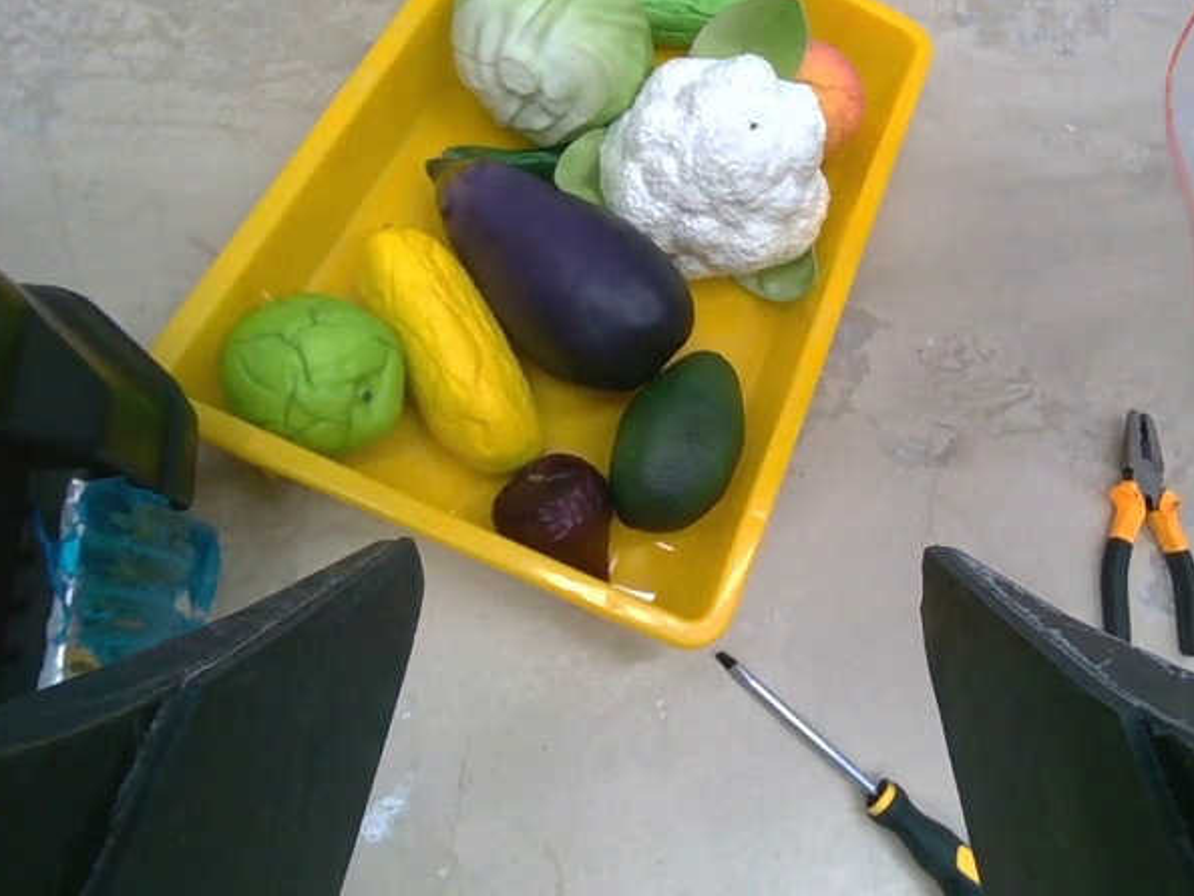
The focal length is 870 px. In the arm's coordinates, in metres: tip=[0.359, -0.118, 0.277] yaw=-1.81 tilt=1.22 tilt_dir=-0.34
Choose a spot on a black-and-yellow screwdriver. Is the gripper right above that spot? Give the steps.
Black-and-yellow screwdriver: pixel (939, 850)
Spot straight below the gripper: (530, 676)
Gap right in the image ≈ 0.188 m
Gap up in the image ≈ -0.074 m
Image right, in the arm's axes = (cos(yaw), sin(yaw)) = (cos(-1.81), sin(-1.81)) = (-0.237, -0.972)
Image up, in the arm's axes = (-sin(yaw), cos(yaw)) = (0.972, -0.237)
Move = gap right · image right + gap up · image up = 0.188 · (-0.237, -0.972) + (-0.074) · (0.972, -0.237) = (-0.116, -0.165) m
Target = tip + move = (0.359, -0.118) + (-0.116, -0.165) = (0.243, -0.283) m
Length of the move = √((-0.116)² + (-0.165)²) = 0.202 m
Lined up (within 0.02 m)? 0.202 ≥ 0.02, so no
